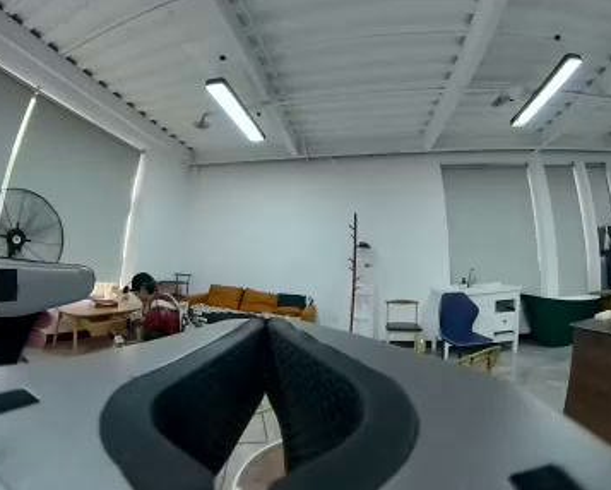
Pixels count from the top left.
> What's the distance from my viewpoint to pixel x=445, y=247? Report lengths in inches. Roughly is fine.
135 in
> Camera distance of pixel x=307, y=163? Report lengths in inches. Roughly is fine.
155 in
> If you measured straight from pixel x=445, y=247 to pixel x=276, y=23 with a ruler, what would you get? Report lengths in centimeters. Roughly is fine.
333 cm
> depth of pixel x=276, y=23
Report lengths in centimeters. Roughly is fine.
156 cm
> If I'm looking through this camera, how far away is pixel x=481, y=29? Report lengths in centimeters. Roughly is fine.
136 cm
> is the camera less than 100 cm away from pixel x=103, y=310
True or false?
false
